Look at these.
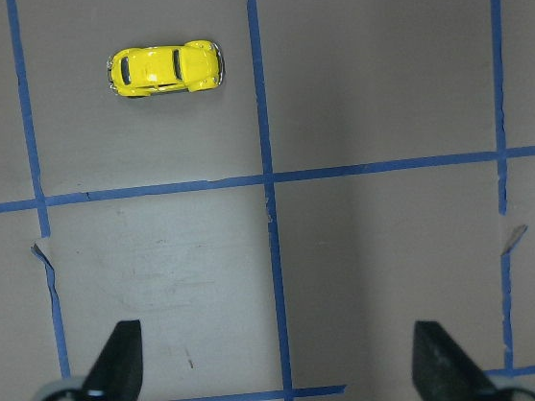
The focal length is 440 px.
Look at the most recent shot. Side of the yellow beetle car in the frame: left.
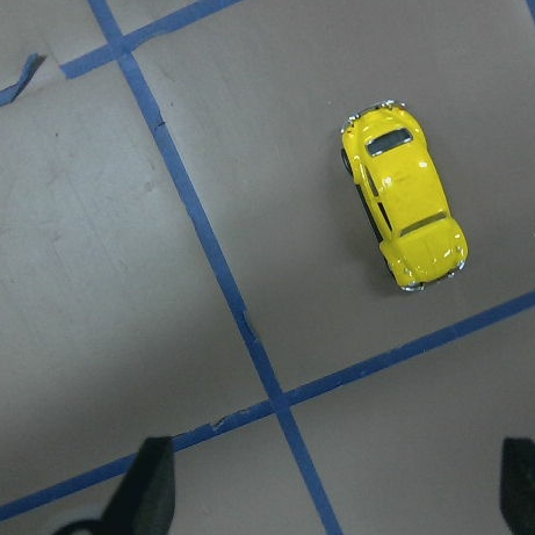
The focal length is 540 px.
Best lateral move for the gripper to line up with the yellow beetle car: right.
